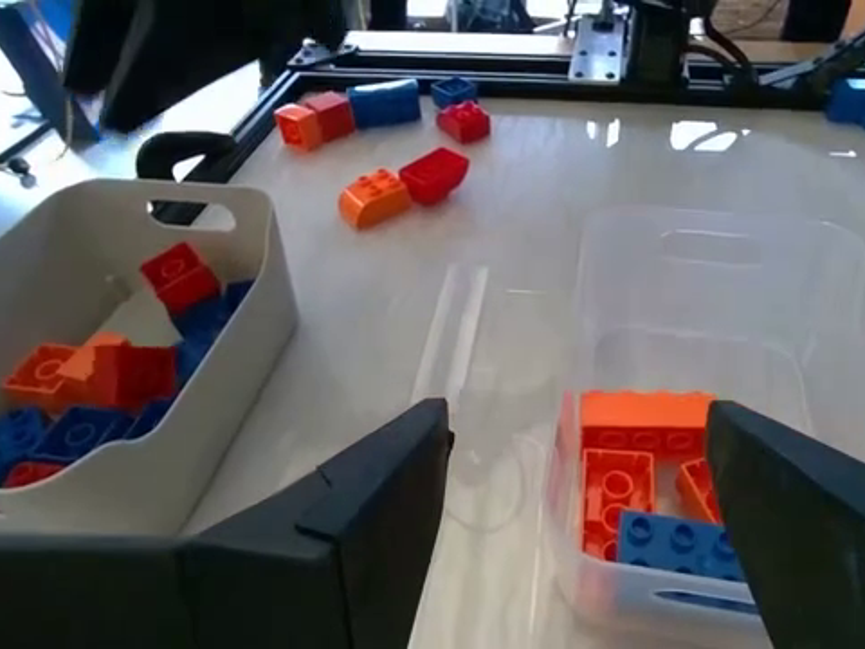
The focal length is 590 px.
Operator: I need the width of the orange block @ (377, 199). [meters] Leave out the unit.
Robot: 0.036
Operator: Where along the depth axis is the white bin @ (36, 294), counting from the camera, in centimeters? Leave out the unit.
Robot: 32.7
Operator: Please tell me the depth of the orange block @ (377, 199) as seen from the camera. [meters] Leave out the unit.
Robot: 0.435
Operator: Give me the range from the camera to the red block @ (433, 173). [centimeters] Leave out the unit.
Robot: 45.2
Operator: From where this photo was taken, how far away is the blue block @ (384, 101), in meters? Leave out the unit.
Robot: 0.538
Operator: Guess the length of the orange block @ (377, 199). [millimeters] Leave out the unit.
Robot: 52
